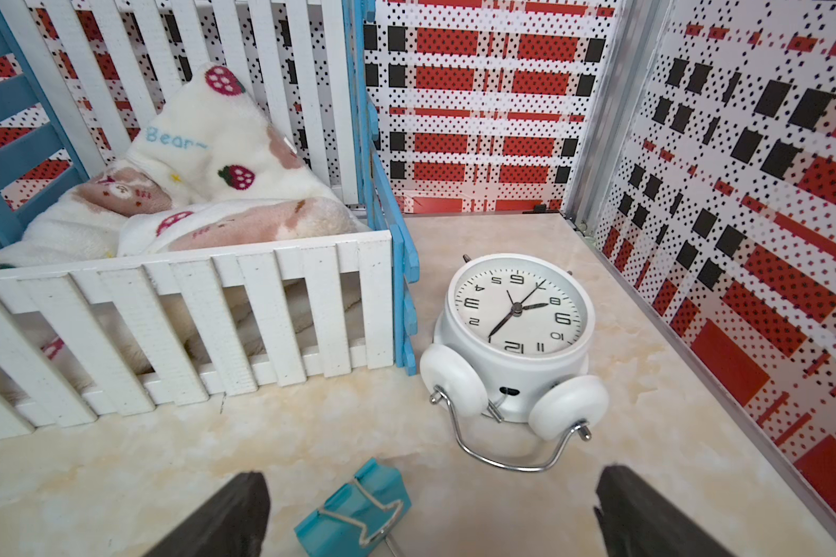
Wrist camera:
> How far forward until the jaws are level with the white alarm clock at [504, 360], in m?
0.113 m.
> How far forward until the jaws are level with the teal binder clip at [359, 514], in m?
0.046 m.
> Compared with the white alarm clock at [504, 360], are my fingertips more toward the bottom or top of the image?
Bottom.
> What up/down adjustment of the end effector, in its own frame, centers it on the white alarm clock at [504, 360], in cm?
Down by 4.0 cm.
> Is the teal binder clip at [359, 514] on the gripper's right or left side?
Left.
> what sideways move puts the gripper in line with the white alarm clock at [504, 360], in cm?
Right by 4.4 cm.
